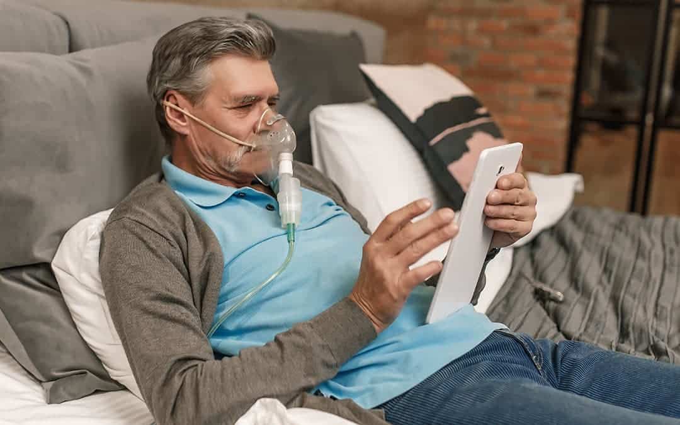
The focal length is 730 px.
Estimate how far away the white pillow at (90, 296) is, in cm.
116.7
